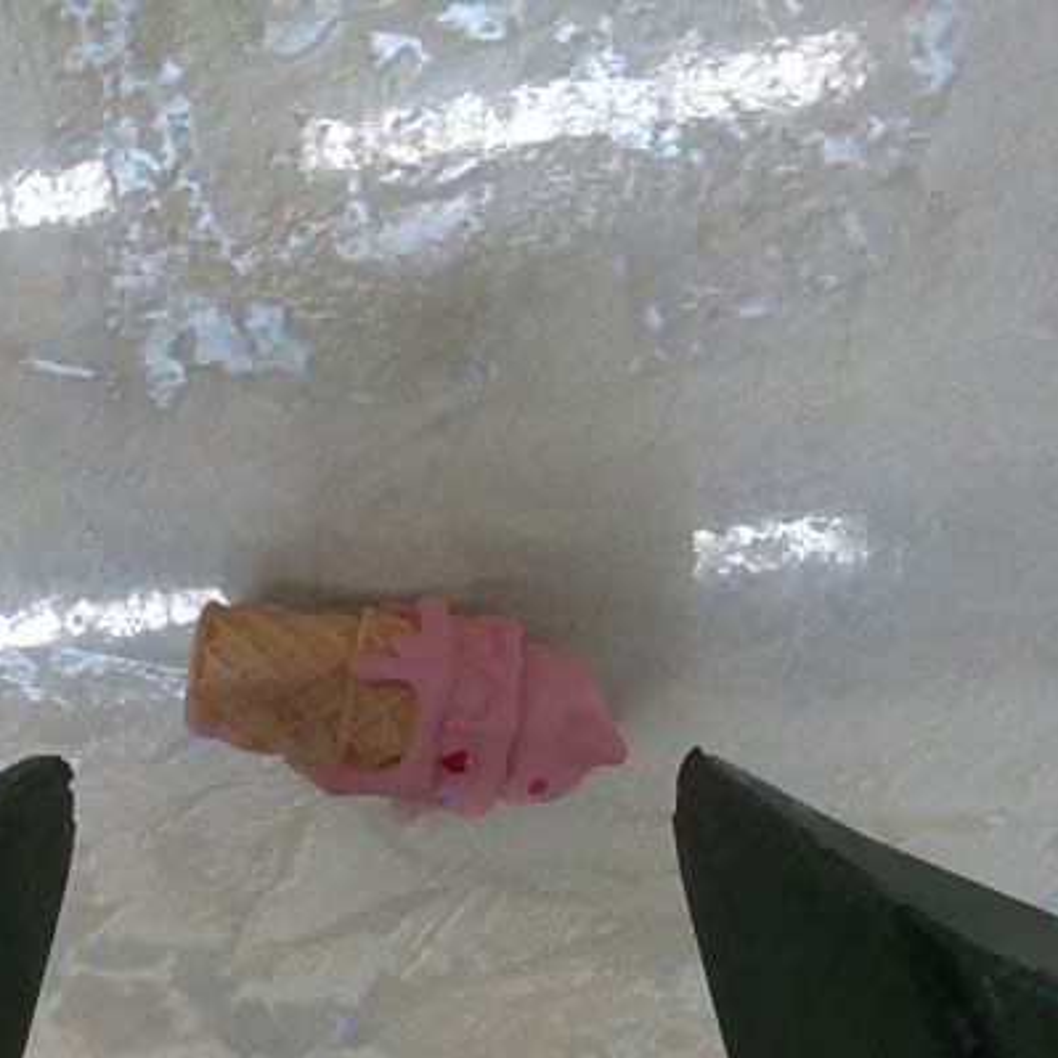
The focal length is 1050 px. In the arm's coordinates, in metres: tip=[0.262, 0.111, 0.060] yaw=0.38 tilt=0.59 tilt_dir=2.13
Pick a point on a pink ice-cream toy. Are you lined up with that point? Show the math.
Pink ice-cream toy: pixel (420, 704)
Where the gripper would land: (382, 737)
Gap right in the picture ≈ 0.007 m
Gap up in the picture ≈ 0.006 m
Picture right, in the arm's axes = (cos(yaw), sin(yaw)) = (cos(0.38), sin(0.38)) = (0.929, 0.371)
Picture up, in the arm's axes = (-sin(yaw), cos(yaw)) = (-0.371, 0.929)
Move = gap right · picture right + gap up · picture up = 0.007 · (0.929, 0.371) + 0.006 · (-0.371, 0.929) = (0.004, 0.008) m
New position = tip + move = (0.262, 0.111) + (0.004, 0.008) = (0.266, 0.119) m
Distance to move = √(0.004² + 0.008²) = 0.009 m
Lined up (within 0.02 m)? 0.009 < 0.02, so yes
